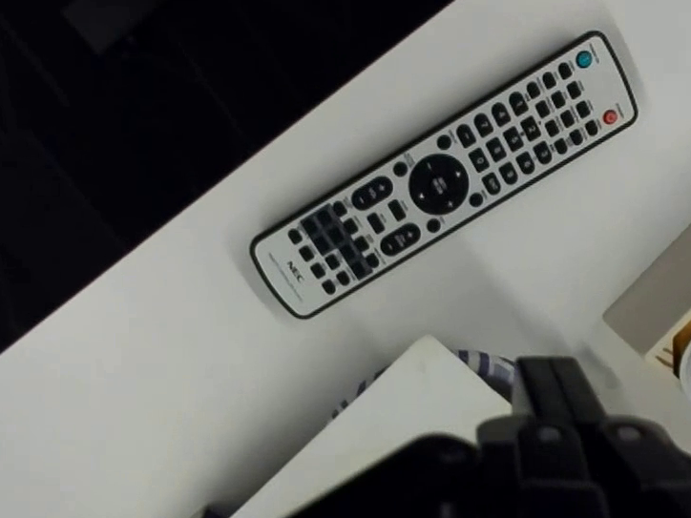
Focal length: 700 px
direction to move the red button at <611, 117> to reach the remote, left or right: left
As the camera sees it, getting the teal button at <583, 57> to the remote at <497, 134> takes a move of 4.0 cm left, 3.4 cm down and 0.9 cm forward.
